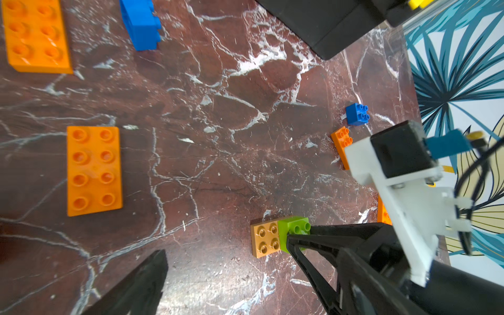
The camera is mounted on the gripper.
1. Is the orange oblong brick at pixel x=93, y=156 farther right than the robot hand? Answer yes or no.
No.
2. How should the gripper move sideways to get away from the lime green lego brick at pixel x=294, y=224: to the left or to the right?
left
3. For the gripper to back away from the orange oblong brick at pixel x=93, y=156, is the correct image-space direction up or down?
down
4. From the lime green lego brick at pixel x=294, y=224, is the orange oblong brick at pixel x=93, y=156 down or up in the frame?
up
